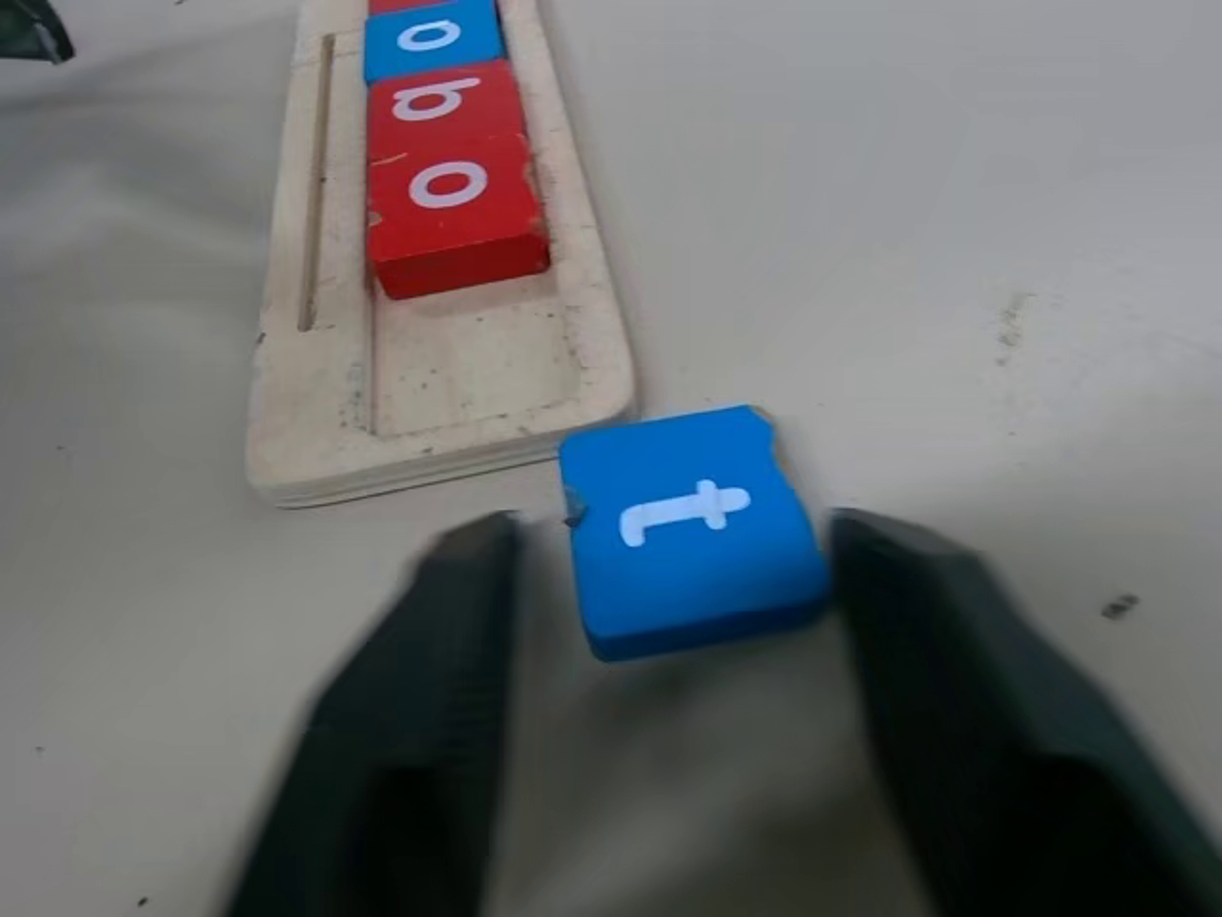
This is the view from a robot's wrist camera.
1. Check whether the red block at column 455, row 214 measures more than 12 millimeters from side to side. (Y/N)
Y
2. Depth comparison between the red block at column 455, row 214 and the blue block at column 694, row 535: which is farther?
red block
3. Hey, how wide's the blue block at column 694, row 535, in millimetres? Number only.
29
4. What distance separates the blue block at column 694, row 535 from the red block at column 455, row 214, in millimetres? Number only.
71
